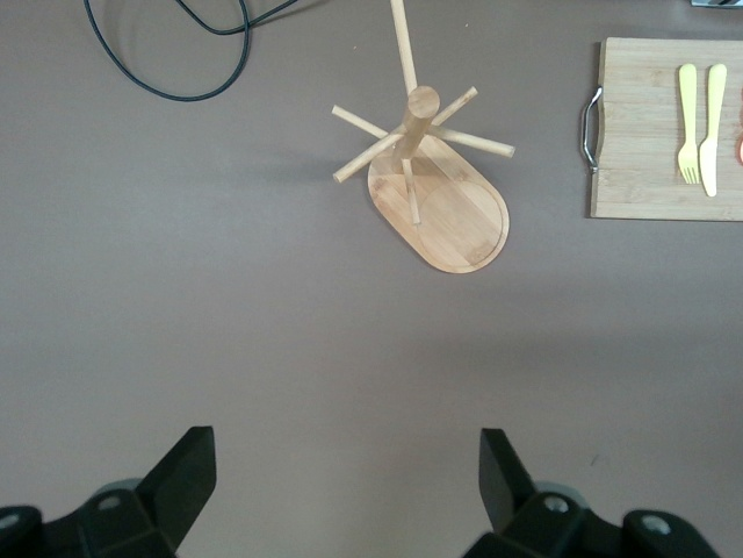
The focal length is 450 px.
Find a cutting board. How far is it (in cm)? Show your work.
Location: (639, 183)
Edges: (666, 219), (670, 40)
Span in pixels = √((670 - 666)² + (219 - 40)²) = 179 px
Real span ≈ 23.8 cm
Distance = focal length · real span / span in pixels = 450 · 23.8 / 179 = 59.8 cm
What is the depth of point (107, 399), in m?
0.65
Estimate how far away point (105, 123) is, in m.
0.62
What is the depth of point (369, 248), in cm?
63.6
